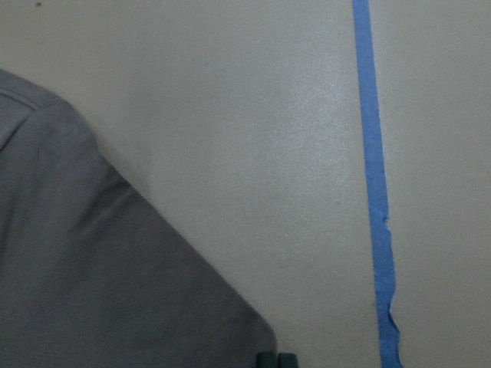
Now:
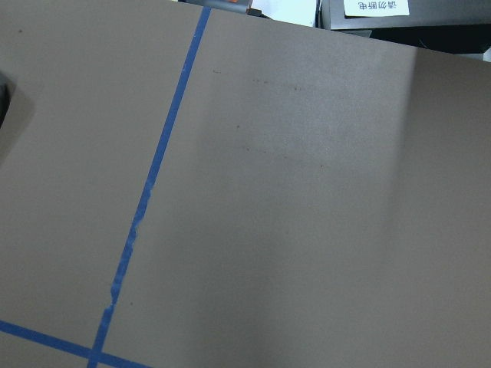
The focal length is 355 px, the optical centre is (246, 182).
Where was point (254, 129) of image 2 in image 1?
out of view
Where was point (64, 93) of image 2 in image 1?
[145, 84]
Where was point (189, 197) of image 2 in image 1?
[468, 220]
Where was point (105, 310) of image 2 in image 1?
out of view
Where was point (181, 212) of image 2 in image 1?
[467, 255]
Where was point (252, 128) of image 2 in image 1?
out of view
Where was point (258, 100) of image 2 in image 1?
out of view
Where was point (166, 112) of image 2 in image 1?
[349, 76]
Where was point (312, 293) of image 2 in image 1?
out of view
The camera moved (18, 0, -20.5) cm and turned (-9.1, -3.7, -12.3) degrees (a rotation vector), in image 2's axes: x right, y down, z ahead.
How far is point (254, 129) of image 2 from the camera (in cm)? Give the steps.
Same point in image 1: out of view, so can't triangulate
Estimated depth ≈ 38.9 cm
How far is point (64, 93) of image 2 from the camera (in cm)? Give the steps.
Same point in image 1: (145, 84)
Lens distortion: small
With the camera's turn undone = (145, 84) rotated by (9.1, 3.7, 12.3) degrees = (194, 4)
Disparity in x = 194 - 64 = 130 px
Pixels from centre = 194 - 246 = -52 px
Depth = (focal length * move right - pixels from centre * move ahead) / disparity = (355 * 18 - (-52) * (-20.5)) / 130 = (6390 - 1066) / 130 = 5324 / 130 = 41.0 cm
